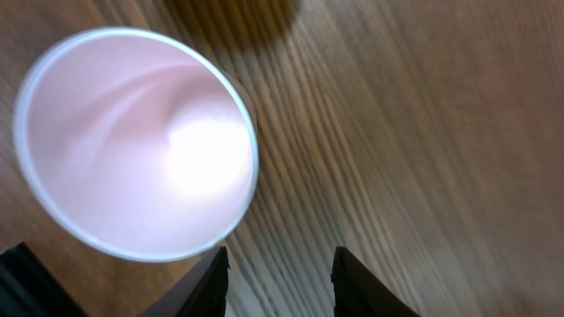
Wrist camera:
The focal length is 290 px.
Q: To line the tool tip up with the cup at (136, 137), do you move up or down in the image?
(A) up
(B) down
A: (A) up
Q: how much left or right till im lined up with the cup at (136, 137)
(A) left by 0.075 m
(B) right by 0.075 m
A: (A) left by 0.075 m
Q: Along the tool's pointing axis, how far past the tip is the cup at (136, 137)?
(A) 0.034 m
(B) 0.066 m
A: (B) 0.066 m
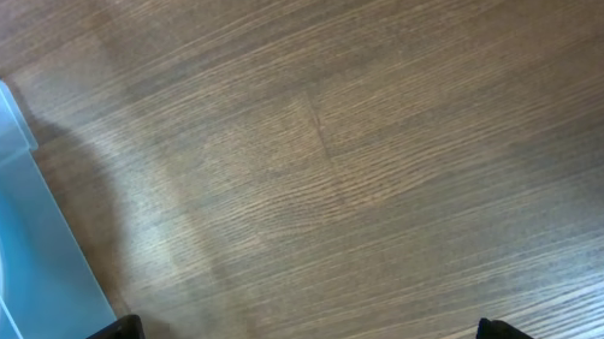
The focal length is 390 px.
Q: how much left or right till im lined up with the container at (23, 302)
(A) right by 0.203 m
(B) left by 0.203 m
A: (B) left by 0.203 m
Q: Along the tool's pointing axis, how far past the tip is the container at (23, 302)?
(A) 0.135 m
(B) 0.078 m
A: (A) 0.135 m
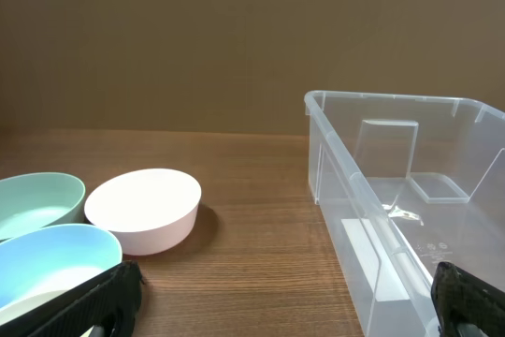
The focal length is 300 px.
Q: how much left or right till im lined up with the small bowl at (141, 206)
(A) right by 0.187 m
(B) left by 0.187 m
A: (B) left by 0.187 m
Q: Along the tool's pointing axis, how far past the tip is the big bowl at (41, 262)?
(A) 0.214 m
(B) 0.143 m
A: (B) 0.143 m
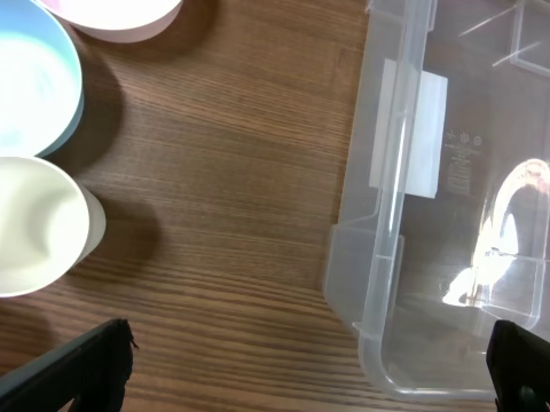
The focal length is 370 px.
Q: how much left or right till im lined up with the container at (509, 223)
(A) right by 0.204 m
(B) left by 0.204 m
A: (A) right by 0.204 m
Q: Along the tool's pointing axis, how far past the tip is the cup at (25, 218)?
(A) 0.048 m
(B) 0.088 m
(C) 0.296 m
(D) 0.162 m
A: (D) 0.162 m
